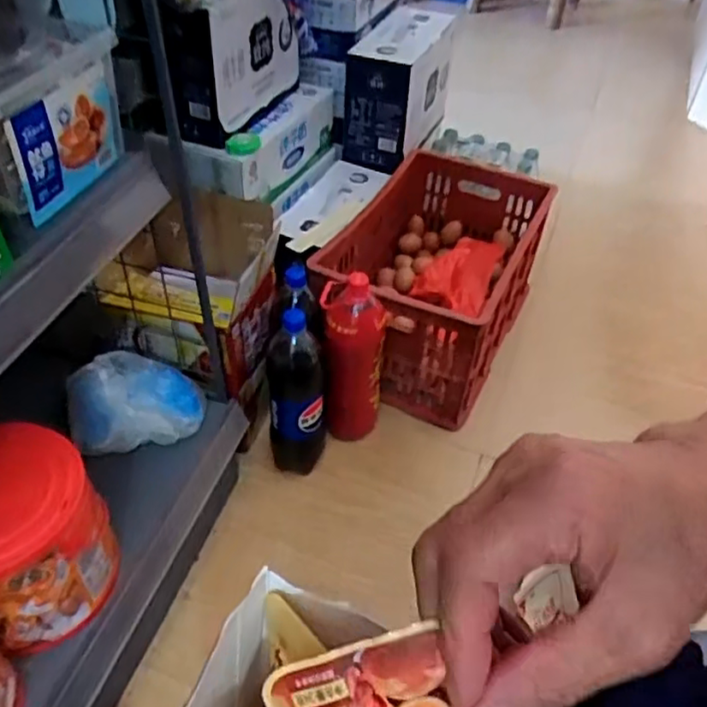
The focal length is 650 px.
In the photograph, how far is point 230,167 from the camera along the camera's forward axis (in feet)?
3.322

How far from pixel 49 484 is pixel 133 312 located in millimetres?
305

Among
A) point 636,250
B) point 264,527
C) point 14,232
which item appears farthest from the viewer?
point 636,250

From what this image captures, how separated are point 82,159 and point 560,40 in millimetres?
1190

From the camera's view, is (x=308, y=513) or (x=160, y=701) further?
(x=308, y=513)

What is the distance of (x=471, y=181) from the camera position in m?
1.222

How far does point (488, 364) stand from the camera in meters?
1.214

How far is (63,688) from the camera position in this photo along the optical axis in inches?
26.85

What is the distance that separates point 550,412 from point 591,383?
0.109 metres

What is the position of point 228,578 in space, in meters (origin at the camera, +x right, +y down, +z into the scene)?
(-0.177, 0.320, 0.928)

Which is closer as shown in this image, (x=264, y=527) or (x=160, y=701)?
(x=160, y=701)

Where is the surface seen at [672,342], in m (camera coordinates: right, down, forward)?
(0.654, -0.022, 1.339)

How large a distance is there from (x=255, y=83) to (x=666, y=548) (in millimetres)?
937

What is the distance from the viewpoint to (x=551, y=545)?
19.4cm

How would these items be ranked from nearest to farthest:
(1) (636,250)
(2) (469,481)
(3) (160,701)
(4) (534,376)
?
(3) (160,701) → (2) (469,481) → (4) (534,376) → (1) (636,250)

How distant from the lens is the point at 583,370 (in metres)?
1.269

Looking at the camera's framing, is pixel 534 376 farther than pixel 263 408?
Yes

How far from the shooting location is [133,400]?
0.831 meters

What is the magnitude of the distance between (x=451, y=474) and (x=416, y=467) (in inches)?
2.44

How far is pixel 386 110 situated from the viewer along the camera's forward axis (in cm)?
112.2

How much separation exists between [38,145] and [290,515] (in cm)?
66.2

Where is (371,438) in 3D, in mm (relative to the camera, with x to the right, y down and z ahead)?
(30, 146, 1120)

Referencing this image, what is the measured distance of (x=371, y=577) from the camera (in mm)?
1019
